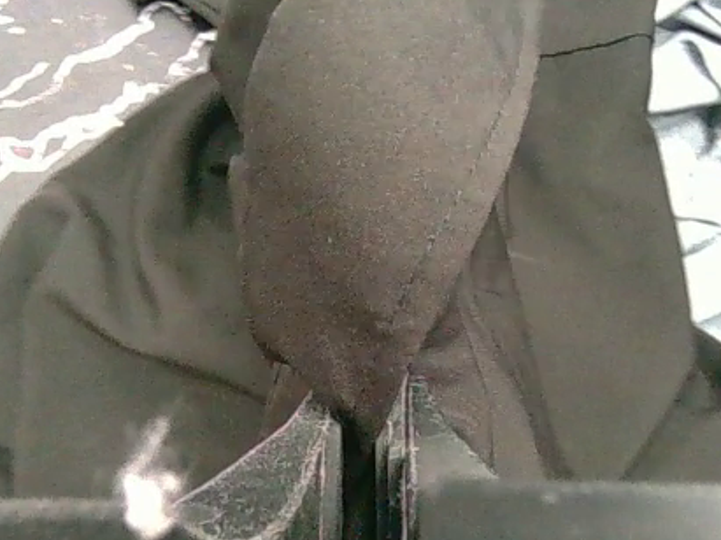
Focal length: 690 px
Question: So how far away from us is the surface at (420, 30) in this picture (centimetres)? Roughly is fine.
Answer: Around 11 centimetres.

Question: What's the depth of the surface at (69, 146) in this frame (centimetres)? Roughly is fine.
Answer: It's 38 centimetres away.

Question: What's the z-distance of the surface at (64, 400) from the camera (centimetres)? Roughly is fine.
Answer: Roughly 30 centimetres from the viewpoint.

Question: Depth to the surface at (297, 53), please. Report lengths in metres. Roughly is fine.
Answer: Estimated at 0.10 metres.

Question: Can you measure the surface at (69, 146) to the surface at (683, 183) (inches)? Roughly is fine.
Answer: Approximately 13 inches.

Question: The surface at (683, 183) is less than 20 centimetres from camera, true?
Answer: No.

